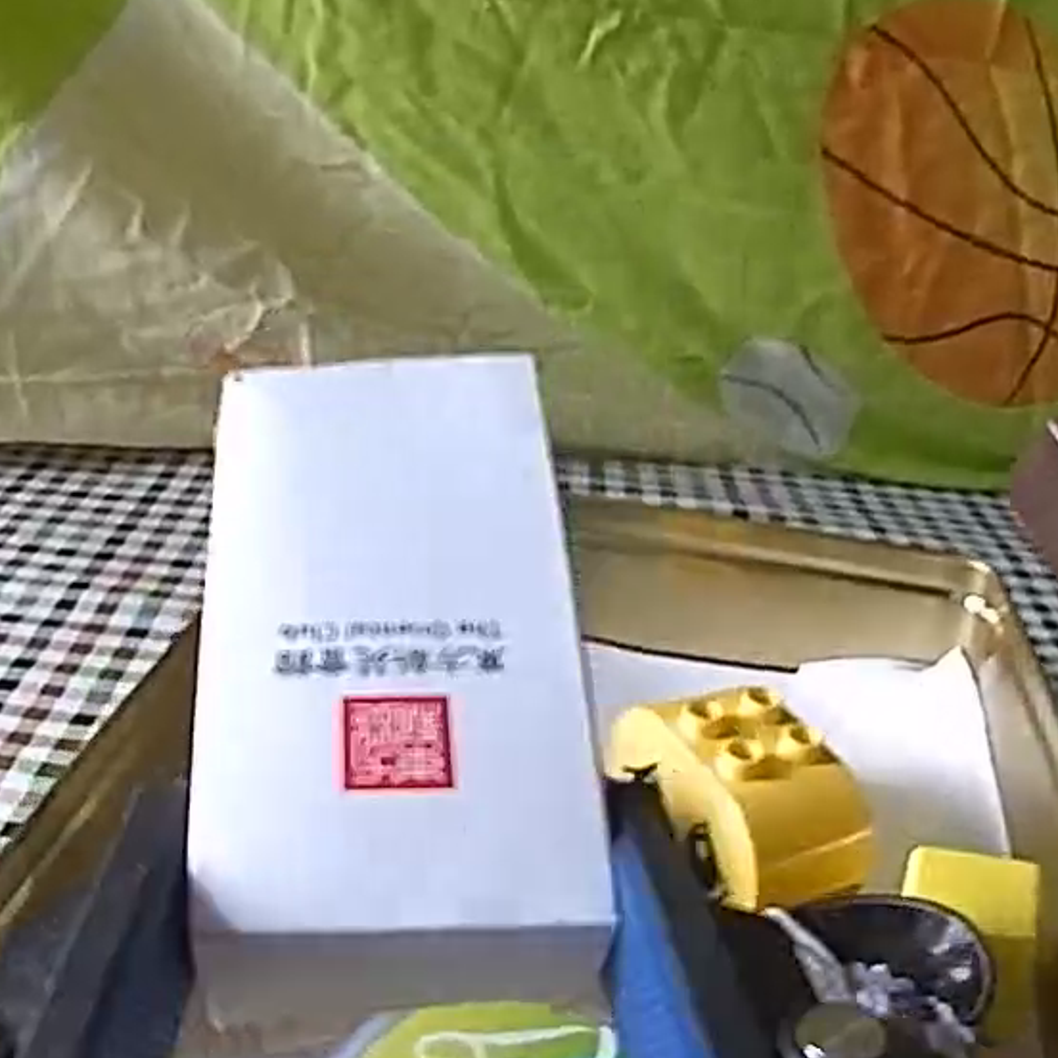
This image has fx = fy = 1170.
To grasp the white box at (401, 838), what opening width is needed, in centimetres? 3.9 cm
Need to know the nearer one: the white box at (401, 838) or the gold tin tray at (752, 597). the white box
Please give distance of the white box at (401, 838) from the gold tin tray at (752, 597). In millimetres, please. 238 mm
